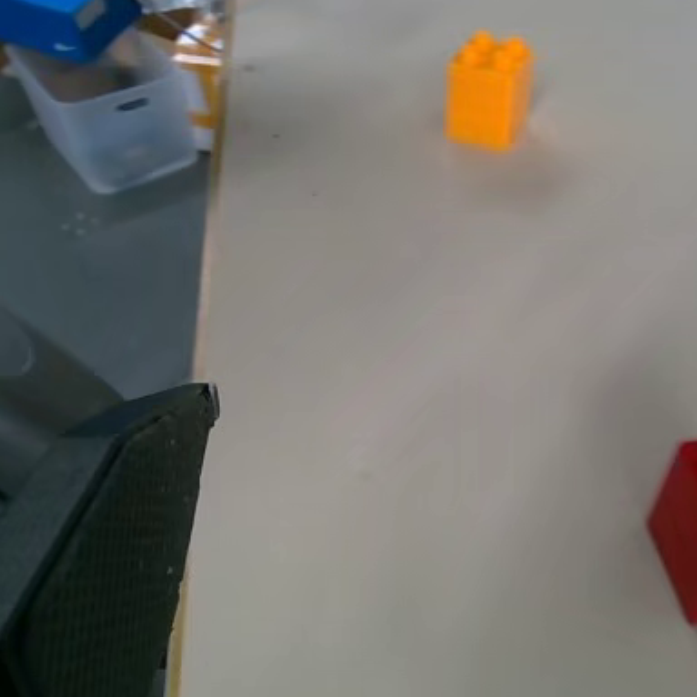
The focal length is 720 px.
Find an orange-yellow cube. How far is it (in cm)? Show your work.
Pixel: (489, 78)
Edges: (482, 144), (494, 38)
Apparent size = sqrt((494 - 482)^2 + (144 - 38)^2) = 107 px
Physical size ≈ 4.6 cm
Depth = focal length * physical size / apparent size = 720 * 4.6 / 107 = 31.0 cm
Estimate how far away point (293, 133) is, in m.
0.338
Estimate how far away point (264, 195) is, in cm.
30.3
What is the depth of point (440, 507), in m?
0.200
